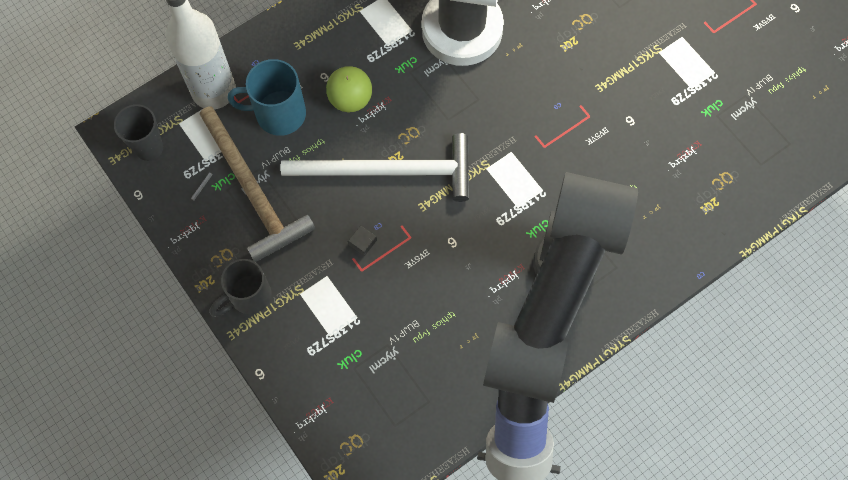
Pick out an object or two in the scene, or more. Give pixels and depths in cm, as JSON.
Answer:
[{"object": "mug", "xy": [243, 288], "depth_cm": 174.6}]

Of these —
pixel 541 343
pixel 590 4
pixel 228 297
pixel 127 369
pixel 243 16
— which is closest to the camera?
pixel 541 343

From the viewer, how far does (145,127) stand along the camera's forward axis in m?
1.813

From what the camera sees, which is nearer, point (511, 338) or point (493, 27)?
point (511, 338)

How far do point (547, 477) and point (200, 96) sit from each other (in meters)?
1.079

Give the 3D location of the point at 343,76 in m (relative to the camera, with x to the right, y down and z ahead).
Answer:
(-0.131, -0.266, 1.798)

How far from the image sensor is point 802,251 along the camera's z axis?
2466mm

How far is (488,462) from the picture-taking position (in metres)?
1.351

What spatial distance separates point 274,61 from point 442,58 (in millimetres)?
290

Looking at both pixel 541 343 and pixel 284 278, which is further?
pixel 284 278

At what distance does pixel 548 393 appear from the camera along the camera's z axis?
4.066 ft

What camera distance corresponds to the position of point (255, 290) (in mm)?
1744

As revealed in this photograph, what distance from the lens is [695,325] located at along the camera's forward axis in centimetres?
241.1

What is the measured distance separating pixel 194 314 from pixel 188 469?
0.337 metres

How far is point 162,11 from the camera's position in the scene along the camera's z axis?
8.828 ft

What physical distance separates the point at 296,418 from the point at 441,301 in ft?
0.945

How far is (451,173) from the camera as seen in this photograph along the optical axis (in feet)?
5.890

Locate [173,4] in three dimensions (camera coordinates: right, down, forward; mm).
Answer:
(-361, -339, 1591)
